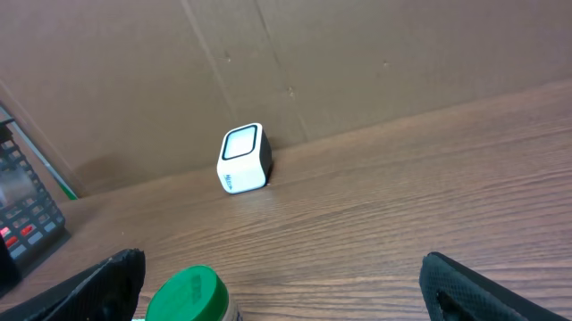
Q1. I need the offset from my fingertips to the jar @ (191,299) along my own left/right, up/down and forward/back axes. Report lengths in m. Format: JSON Positive means right and up and forward.
A1. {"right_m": -0.076, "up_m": -0.133, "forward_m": 0.096}

